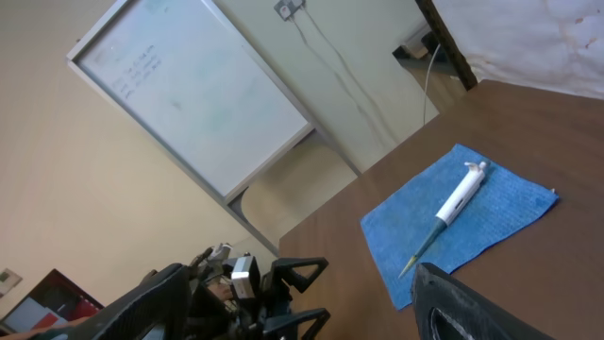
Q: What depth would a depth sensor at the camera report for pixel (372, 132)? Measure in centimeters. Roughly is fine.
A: 181 cm
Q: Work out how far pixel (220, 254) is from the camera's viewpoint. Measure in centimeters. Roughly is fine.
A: 152 cm
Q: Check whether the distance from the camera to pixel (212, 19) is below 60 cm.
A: no
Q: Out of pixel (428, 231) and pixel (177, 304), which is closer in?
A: pixel (177, 304)
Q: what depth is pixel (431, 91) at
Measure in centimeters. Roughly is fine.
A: 158 cm
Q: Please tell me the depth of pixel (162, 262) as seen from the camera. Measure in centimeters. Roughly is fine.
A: 186 cm
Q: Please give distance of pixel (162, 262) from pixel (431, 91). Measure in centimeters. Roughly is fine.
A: 181 cm
